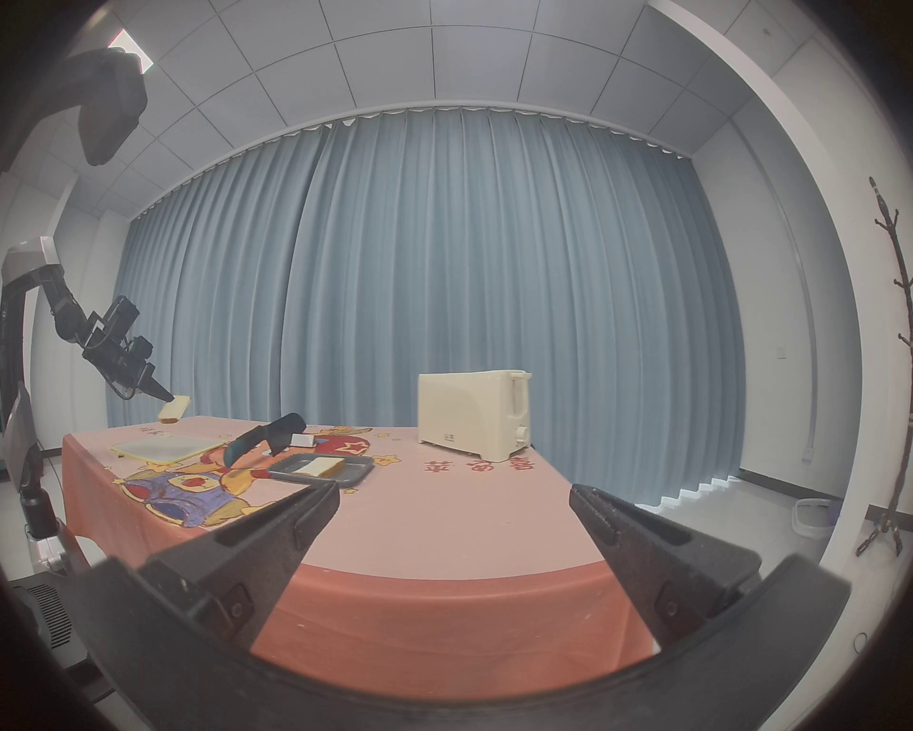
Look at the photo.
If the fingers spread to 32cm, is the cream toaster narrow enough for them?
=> Yes.
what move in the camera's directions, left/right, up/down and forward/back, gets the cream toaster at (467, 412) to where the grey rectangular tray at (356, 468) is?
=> Left: 18.3cm, then down: 8.3cm, then back: 7.5cm.
